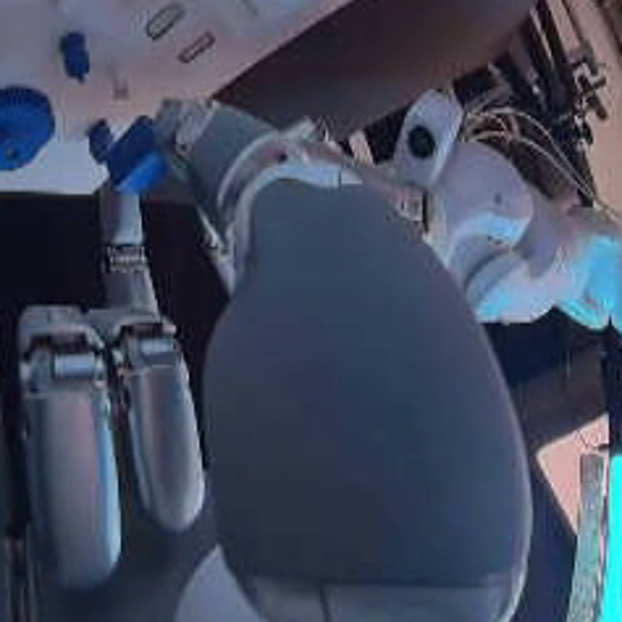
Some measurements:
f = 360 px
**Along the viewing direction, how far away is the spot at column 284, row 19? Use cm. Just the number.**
21.0

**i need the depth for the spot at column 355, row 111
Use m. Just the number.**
0.492

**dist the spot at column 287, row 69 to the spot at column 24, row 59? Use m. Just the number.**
0.220

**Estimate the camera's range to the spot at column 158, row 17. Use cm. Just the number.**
14.2

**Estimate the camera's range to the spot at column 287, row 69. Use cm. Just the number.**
28.6

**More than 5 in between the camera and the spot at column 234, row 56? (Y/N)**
Y

